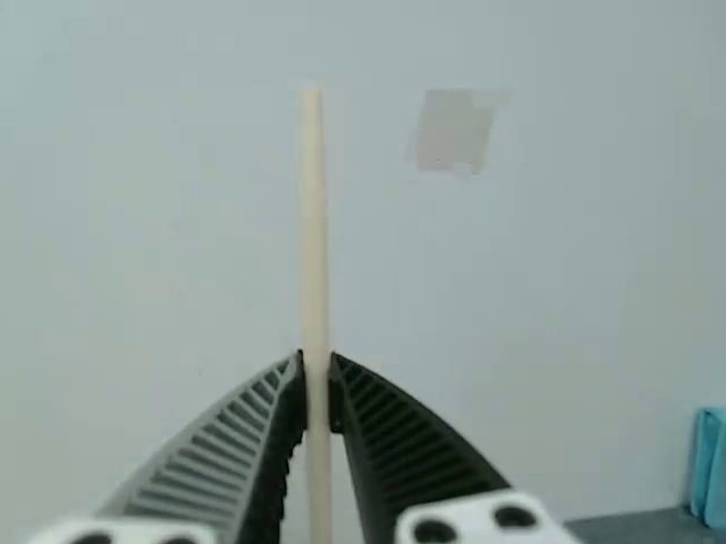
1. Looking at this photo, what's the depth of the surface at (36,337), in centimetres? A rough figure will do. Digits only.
35
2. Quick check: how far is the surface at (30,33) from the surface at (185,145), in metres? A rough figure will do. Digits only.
0.10
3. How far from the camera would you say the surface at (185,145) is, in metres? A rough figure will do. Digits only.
0.33
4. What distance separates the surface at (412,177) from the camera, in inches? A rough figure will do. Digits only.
15
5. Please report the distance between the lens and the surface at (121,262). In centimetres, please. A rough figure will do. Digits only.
35
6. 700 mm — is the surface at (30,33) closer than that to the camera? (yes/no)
Yes.
